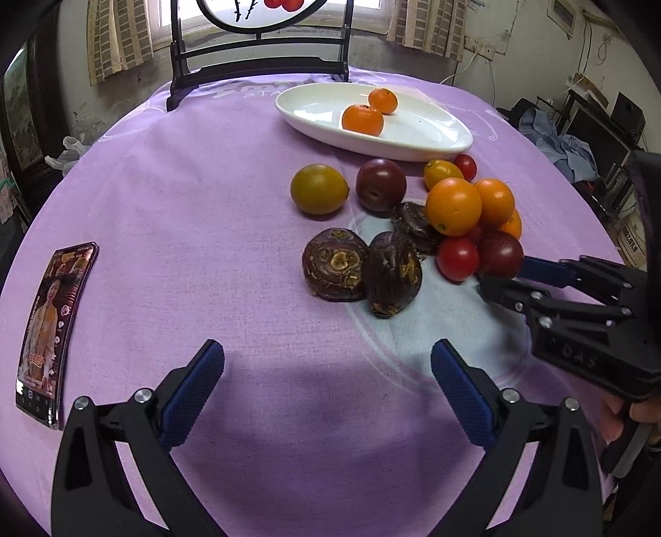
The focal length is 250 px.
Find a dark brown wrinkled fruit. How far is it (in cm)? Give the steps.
Pixel: (336, 256)
Endpoints: (332, 300), (336, 228)
Apparent size = sqrt((336 - 332)^2 + (300 - 228)^2) = 72 px
Real size: about 4.3 cm
Distance = focal length * real size / apparent size = 250 * 4.3 / 72 = 14.9 cm
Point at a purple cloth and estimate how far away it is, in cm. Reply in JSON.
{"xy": [326, 427], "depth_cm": 10.8}
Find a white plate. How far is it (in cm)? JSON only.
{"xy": [418, 133], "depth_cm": 29.4}
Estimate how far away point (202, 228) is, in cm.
17.3
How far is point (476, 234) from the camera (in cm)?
15.9
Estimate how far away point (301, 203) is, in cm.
17.5
